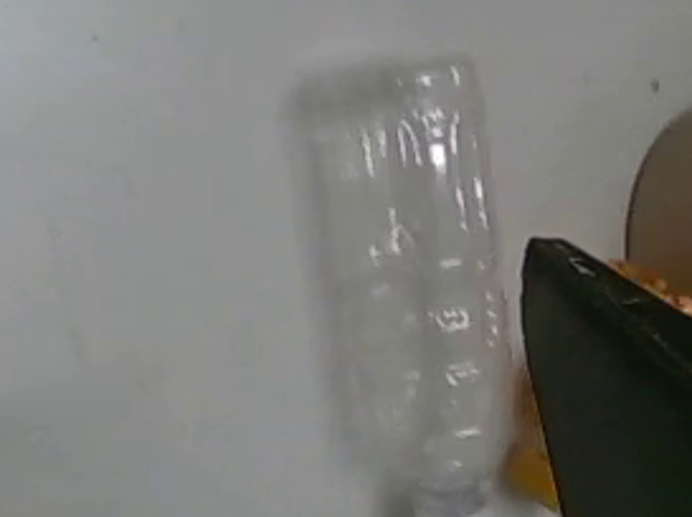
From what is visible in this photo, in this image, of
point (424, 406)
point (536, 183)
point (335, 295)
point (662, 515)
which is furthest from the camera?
point (536, 183)

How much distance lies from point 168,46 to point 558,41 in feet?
0.72

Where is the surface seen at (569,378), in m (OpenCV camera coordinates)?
(0.028, 0.015, 0.129)

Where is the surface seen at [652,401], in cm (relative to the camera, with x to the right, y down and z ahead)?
(2.9, 1.4, 10.0)

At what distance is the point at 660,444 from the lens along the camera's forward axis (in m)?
0.10

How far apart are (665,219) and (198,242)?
27.1 centimetres

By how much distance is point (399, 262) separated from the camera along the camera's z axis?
0.46m

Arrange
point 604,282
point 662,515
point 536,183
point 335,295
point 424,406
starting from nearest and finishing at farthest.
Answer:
point 662,515 → point 604,282 → point 335,295 → point 424,406 → point 536,183

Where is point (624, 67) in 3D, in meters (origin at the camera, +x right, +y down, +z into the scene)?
(0.151, -0.104, 0.543)

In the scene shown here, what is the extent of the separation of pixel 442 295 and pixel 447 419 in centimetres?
5.8

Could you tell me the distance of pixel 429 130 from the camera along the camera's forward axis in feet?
1.53

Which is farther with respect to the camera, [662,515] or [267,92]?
[267,92]

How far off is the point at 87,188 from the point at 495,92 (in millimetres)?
215

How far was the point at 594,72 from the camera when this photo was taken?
1.733 feet

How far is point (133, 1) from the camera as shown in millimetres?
377

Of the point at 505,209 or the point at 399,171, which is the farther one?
the point at 505,209

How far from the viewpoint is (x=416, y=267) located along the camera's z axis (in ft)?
1.53

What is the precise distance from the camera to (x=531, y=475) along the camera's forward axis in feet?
1.65

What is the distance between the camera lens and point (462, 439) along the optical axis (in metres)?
0.49

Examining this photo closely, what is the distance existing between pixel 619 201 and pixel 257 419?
0.24 m

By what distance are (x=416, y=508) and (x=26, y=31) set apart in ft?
0.90

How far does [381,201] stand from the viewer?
0.45m

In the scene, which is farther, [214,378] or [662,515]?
[214,378]
